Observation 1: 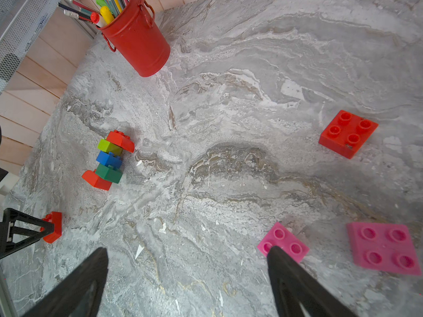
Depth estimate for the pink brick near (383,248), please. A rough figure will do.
roughly 6in

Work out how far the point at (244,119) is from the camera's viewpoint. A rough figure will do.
roughly 10in

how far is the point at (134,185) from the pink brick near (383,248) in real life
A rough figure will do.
roughly 12in

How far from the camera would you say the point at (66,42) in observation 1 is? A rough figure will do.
roughly 21in

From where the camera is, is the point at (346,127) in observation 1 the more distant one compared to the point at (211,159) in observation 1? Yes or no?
no

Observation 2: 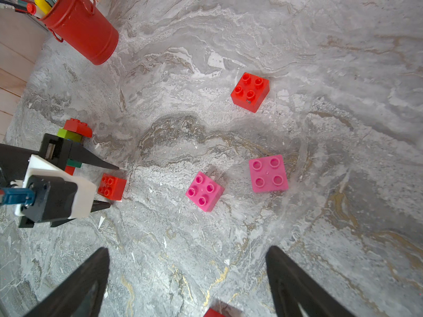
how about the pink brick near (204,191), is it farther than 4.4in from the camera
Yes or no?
yes

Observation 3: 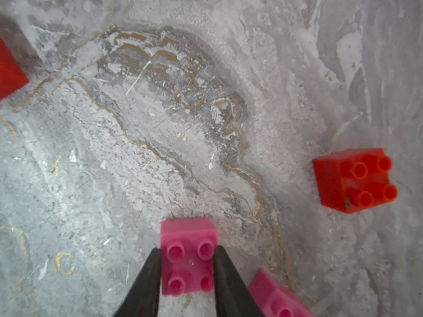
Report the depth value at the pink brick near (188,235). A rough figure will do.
roughly 4in

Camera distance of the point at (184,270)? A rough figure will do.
roughly 4in

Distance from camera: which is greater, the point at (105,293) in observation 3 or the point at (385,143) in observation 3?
the point at (385,143) in observation 3

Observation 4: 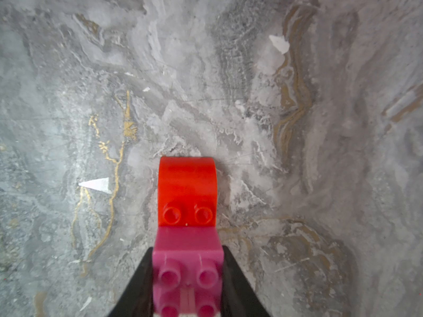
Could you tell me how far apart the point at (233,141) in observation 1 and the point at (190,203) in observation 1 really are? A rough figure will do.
roughly 4in

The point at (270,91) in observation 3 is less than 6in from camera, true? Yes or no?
yes

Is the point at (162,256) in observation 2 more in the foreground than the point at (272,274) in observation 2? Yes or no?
no

